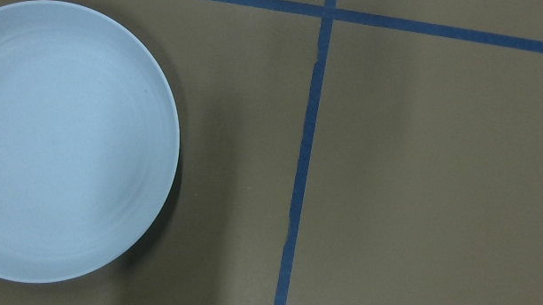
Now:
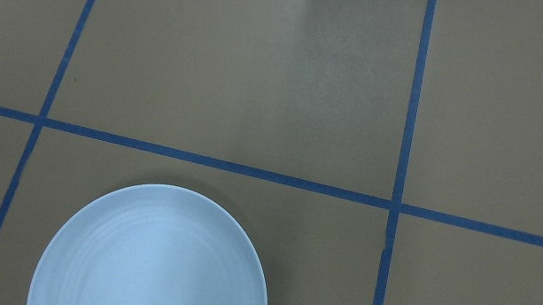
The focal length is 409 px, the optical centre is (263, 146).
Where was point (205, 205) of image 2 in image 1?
[99, 24]
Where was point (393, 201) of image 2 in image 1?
[326, 7]
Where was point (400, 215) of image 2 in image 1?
[334, 22]
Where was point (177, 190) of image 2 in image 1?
[63, 8]
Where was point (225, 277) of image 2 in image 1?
[135, 108]
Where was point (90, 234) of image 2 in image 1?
out of view
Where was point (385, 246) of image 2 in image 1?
[317, 59]
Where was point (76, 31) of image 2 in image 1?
out of view
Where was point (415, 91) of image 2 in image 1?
out of view
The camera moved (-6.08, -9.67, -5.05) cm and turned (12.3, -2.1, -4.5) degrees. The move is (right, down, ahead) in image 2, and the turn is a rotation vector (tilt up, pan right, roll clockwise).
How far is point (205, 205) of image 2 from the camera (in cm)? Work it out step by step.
In image 1: (99, 24)
Lens distortion: small
Corrected for the turn = (99, 24) rotated by (-12.3, 2.1, 4.5) degrees = (129, 105)
Parallax in y = 105 - 205 = -100 px
Pixels from centre = 105 - 146 = -41 px
Depth = (focal length * move down - pixels from centre * move ahead) / parallax = (409 * (-9.67) - (-41) * (-5.05)) / (-100) = (-3955.03 - 207.05) / (-100) = -4162.08 / (-100) = 41.6 cm
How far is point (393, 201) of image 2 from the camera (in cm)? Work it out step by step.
In image 1: (326, 7)
Lens distortion: small
Corrected for the turn = (326, 7) rotated by (-12.3, 2.1, 4.5) degrees = (345, 105)
Parallax in y = 105 - 201 = -96 px
Pixels from centre = 105 - 146 = -41 px
Depth = (focal length * move down - pixels from centre * move ahead) / parallax = (409 * (-9.67) - (-41) * (-5.05)) / (-96) = (-3955.03 - 207.05) / (-96) = -4162.08 / (-96) = 43.4 cm
